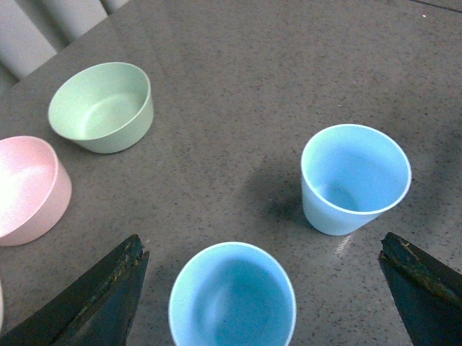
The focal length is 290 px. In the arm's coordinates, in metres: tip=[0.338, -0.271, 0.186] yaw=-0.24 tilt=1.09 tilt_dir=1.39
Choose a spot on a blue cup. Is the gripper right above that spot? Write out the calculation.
Blue cup: at (233, 295)
Spot straight below the gripper: (261, 305)
Offset right in the picture ≈ -0.023 m
Offset up in the picture ≈ 0.008 m
Picture right, in the arm's axes = (cos(yaw), sin(yaw)) = (cos(-0.24), sin(-0.24)) = (0.971, -0.238)
Picture up, in the arm's axes = (-sin(yaw), cos(yaw)) = (0.238, 0.971)
Move = offset right * picture right + offset up * picture up = -0.023 * (0.971, -0.238) + 0.008 * (0.238, 0.971) = (-0.020, 0.013) m
New position = tip + move = (0.338, -0.271) + (-0.020, 0.013) = (0.318, -0.258) m
Length of the move = sqrt((-0.020)^2 + 0.013^2) = 0.024 m
Lined up (within 0.02 m)? 0.024 >= 0.02, so no
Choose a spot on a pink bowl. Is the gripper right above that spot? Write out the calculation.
Pink bowl: at (36, 187)
Spot straight below the gripper: (261, 305)
Offset right in the picture ≈ -0.245 m
Offset up in the picture ≈ 0.123 m
Picture right, in the arm's axes = (cos(yaw), sin(yaw)) = (cos(-0.24), sin(-0.24)) = (0.971, -0.238)
Picture up, in the arm's axes = (-sin(yaw), cos(yaw)) = (0.238, 0.971)
Move = offset right * picture right + offset up * picture up = -0.245 * (0.971, -0.238) + 0.123 * (0.238, 0.971) = (-0.209, 0.178) m
New position = tip + move = (0.338, -0.271) + (-0.209, 0.178) = (0.129, -0.093) m
Length of the move = sqrt((-0.209)^2 + 0.178^2) = 0.275 m
Lined up (within 0.02 m)? 0.275 >= 0.02, so no
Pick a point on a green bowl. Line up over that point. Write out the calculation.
Green bowl: at (102, 109)
Spot straight below the gripper: (261, 305)
Offset right in the picture ≈ -0.191 m
Offset up in the picture ≈ 0.230 m
Picture right, in the arm's axes = (cos(yaw), sin(yaw)) = (cos(-0.24), sin(-0.24)) = (0.971, -0.238)
Picture up, in the arm's axes = (-sin(yaw), cos(yaw)) = (0.238, 0.971)
Move = offset right * picture right + offset up * picture up = -0.191 * (0.971, -0.238) + 0.230 * (0.238, 0.971) = (-0.131, 0.269) m
New position = tip + move = (0.338, -0.271) + (-0.131, 0.269) = (0.207, -0.002) m
Length of the move = sqrt((-0.131)^2 + 0.269^2) = 0.299 m
Lined up already (within 0.02 m)? 0.299 >= 0.02, so no
